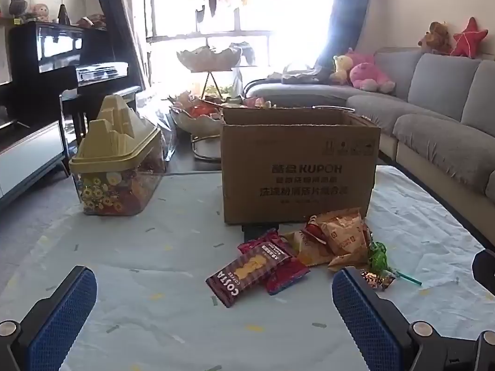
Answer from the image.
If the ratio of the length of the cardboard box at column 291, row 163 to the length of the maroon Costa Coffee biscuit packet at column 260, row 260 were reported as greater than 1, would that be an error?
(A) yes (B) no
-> B
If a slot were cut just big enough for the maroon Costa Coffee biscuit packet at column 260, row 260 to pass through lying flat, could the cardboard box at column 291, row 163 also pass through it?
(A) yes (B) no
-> B
